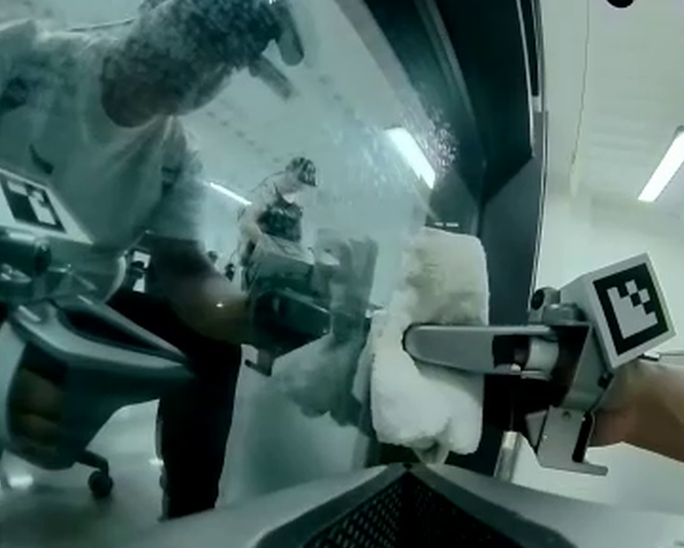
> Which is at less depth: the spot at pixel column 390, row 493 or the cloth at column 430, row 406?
spot at pixel column 390, row 493
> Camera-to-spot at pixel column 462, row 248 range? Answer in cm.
19.8
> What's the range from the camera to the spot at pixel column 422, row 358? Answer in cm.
18.6
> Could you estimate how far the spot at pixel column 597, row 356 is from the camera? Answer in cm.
13.0
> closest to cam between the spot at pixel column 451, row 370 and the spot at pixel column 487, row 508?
spot at pixel column 487, row 508
